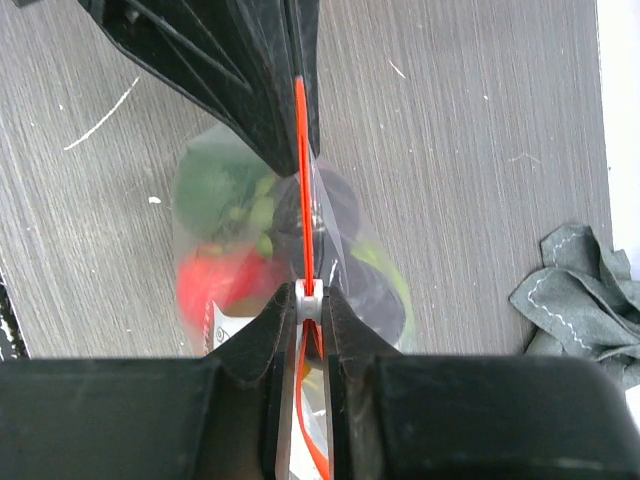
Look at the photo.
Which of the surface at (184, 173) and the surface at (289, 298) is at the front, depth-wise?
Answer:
the surface at (289, 298)
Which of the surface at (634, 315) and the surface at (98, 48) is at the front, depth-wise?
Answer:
the surface at (98, 48)
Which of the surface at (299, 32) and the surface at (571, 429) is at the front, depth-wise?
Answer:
the surface at (571, 429)
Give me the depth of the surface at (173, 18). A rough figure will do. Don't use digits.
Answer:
eleven centimetres
